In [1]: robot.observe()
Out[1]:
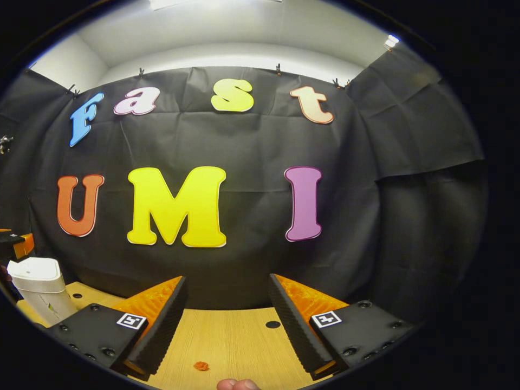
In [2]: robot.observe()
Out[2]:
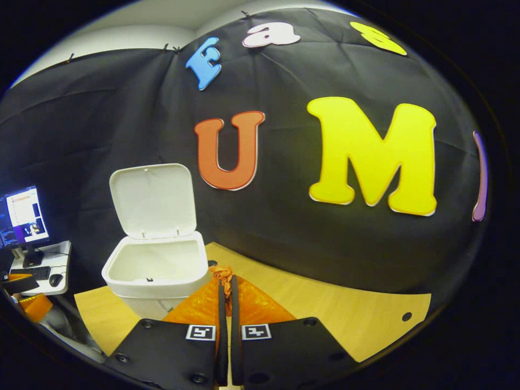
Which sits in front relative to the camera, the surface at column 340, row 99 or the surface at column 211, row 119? That would be the surface at column 340, row 99.
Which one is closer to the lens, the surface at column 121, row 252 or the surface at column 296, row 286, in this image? Going with the surface at column 121, row 252.
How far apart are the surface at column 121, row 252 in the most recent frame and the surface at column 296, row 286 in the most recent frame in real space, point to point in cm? They're about 54.6 centimetres apart.
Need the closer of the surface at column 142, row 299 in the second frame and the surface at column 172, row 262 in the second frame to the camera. The surface at column 142, row 299 in the second frame, it seems.
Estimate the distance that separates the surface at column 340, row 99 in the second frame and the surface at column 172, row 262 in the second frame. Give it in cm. They're about 68.1 centimetres apart.
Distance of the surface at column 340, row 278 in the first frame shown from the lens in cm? I'd say 61.5 centimetres.
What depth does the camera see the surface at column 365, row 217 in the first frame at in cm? Somewhere near 65.3 centimetres.
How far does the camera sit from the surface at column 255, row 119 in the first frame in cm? About 65.1 centimetres.
